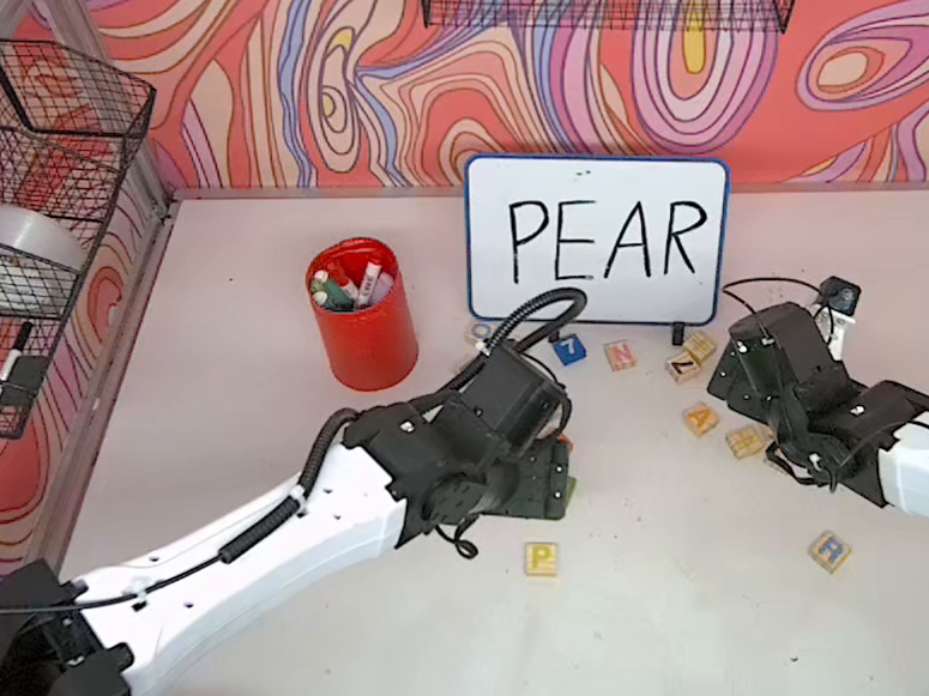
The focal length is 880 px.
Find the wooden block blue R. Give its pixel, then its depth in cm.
(830, 550), 89.4 cm
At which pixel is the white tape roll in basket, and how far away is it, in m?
(4, 256), 0.706 m
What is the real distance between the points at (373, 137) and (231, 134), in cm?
18.9
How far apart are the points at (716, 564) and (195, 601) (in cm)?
57.8
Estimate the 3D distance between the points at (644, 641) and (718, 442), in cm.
23.7
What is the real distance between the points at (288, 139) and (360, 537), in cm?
79.6
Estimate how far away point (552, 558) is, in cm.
88.7
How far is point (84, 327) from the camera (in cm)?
107.9
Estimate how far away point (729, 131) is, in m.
1.21
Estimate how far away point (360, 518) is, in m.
0.52
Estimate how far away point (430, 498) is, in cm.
55.9
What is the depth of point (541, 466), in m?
0.73
